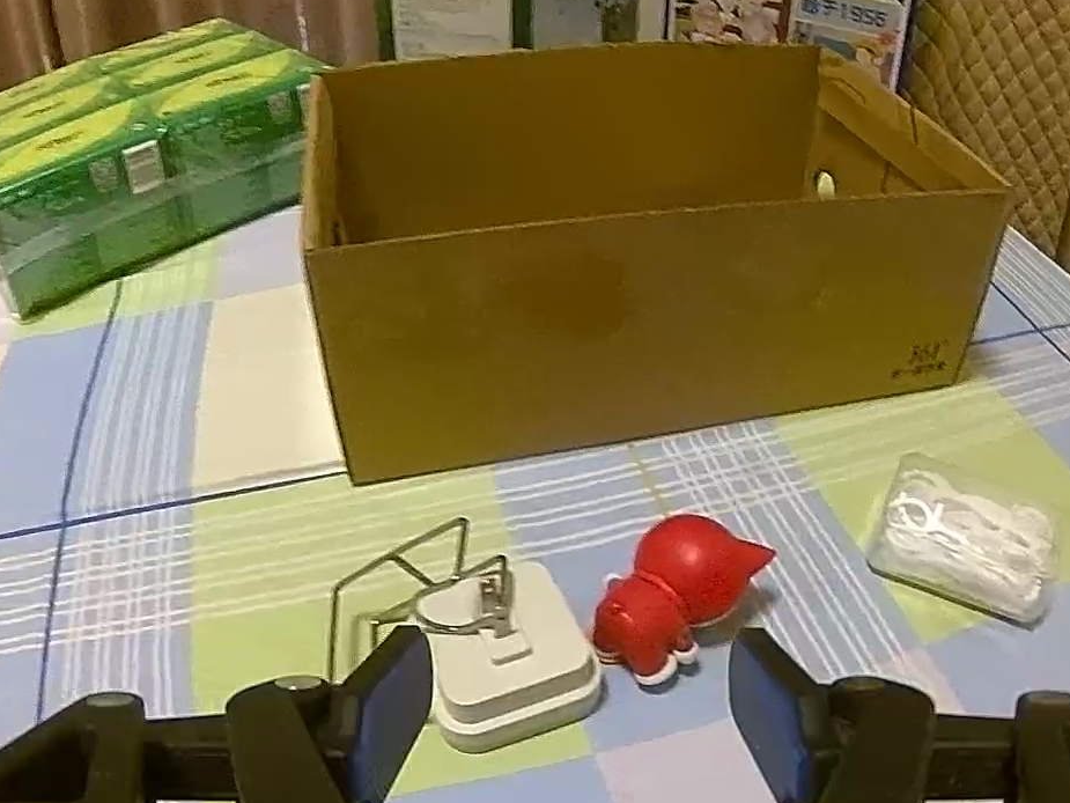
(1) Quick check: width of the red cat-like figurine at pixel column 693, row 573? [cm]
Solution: 3.8cm
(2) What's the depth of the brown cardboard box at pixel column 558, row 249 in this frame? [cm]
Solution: 33.6cm
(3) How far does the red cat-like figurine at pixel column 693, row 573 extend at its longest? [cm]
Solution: 6.6cm
